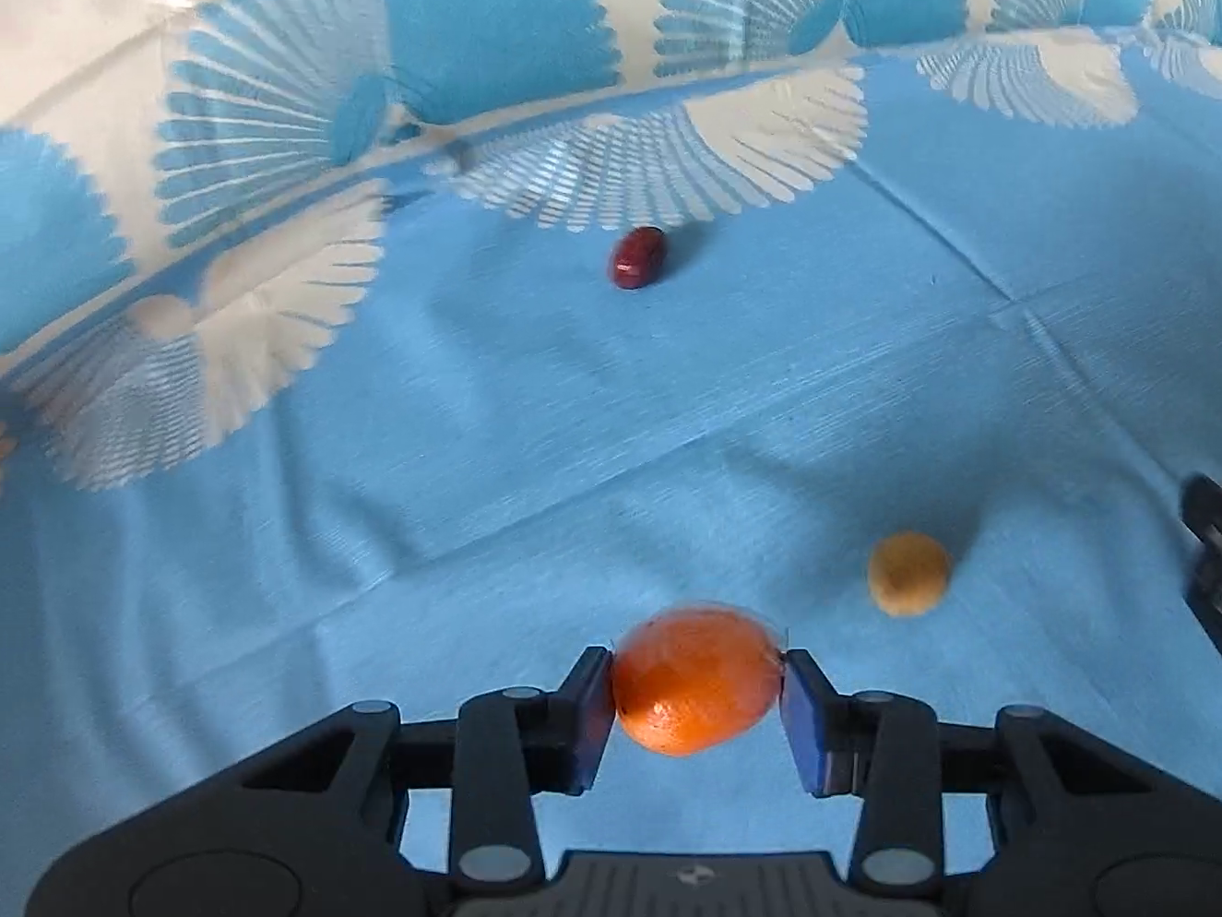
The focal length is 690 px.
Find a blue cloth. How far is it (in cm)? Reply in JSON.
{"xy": [812, 363], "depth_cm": 26.2}
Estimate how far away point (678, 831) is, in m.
0.18
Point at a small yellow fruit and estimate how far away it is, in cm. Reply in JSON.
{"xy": [907, 573], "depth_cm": 20.1}
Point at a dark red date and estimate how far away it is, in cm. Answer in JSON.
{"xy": [637, 256], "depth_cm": 27.8}
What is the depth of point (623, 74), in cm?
35.5
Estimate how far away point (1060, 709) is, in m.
0.19
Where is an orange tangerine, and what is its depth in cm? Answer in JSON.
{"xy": [694, 678], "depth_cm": 13.6}
